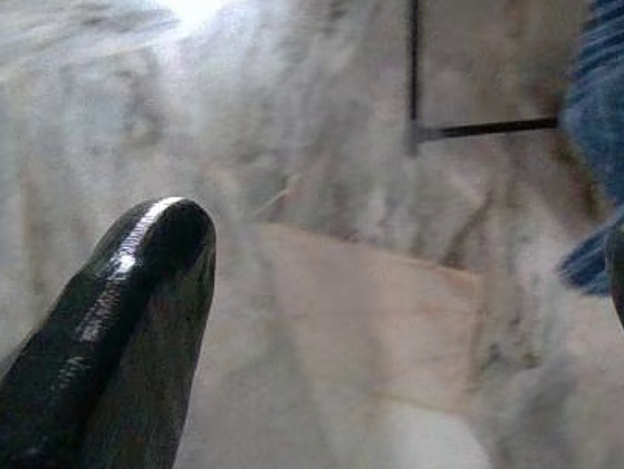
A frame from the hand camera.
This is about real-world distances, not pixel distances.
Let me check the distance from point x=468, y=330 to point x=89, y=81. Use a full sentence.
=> The vector from point x=468, y=330 to point x=89, y=81 has a length of 0.762 m.
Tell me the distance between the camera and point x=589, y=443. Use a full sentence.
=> The picture puts point x=589, y=443 at a depth of 0.776 m.
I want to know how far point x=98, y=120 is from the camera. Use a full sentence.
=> The camera sees point x=98, y=120 at a depth of 1.064 m.
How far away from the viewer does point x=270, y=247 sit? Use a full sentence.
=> Point x=270, y=247 is at a depth of 0.926 m.
